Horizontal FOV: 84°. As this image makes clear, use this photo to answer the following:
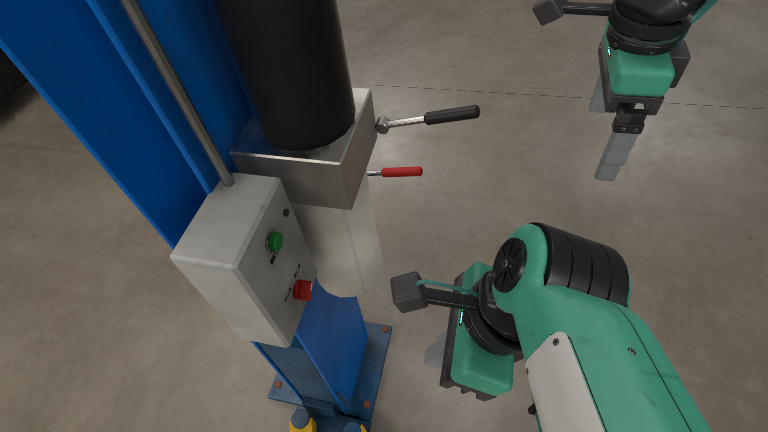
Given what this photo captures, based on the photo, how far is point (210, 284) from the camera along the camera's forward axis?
26.13 inches

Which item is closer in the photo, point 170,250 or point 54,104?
point 54,104

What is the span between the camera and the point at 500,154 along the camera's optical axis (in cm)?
264.1

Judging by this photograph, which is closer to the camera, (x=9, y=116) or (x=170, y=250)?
(x=170, y=250)

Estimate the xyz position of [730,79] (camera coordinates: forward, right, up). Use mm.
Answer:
(2878, 2318, 913)

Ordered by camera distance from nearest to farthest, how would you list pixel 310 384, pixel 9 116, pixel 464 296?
pixel 464 296 → pixel 310 384 → pixel 9 116

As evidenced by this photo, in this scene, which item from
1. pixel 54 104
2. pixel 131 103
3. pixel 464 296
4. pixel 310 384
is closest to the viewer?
pixel 464 296

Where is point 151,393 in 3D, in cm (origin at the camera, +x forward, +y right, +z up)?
(192.0, -103.7, -79.2)

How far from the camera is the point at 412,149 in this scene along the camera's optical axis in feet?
8.991

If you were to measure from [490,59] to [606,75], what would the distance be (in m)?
3.081

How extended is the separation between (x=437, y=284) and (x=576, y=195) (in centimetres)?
231.3

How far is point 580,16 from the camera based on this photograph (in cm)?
353.6

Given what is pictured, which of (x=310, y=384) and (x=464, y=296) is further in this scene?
(x=310, y=384)

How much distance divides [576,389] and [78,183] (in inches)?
132.84

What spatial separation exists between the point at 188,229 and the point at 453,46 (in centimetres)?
321.7

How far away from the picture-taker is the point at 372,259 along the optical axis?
1.028 metres

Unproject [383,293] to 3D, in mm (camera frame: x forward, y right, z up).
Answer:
(2123, -2, -382)

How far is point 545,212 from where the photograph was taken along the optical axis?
7.671 ft

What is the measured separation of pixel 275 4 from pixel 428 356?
1.477ft

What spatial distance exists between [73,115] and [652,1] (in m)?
0.741

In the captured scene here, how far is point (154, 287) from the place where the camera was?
7.444 feet

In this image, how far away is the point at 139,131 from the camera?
0.761 metres

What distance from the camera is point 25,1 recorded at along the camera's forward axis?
1.816 ft
